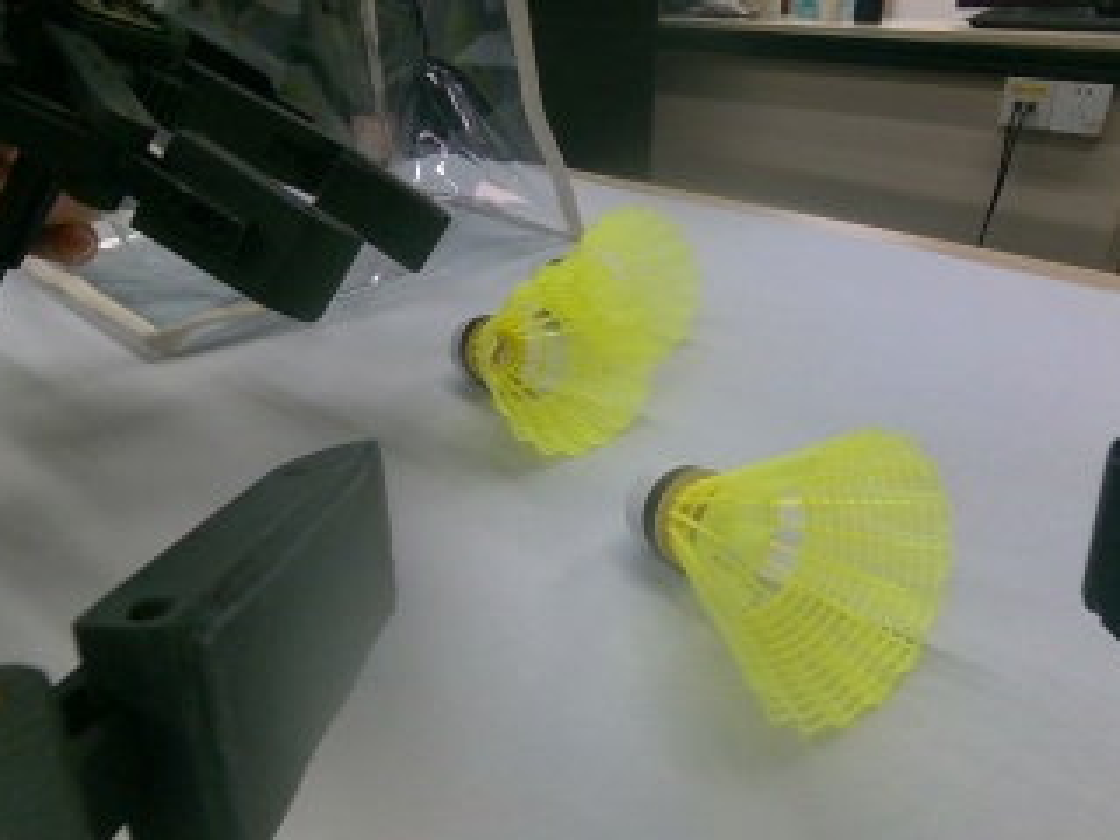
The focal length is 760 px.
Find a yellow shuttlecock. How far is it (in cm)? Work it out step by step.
Location: (855, 491)
Edge pixels: (717, 626), (933, 470)
Apparent size = sqrt((933 - 717)**2 + (626 - 470)**2) = 266 px
True size ~ 5.9 cm
Distance = focal length * true size / apparent size = 760 * 5.9 / 266 = 16.9 cm
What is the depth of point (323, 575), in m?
0.070
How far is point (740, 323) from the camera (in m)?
0.356
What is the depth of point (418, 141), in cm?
40.1
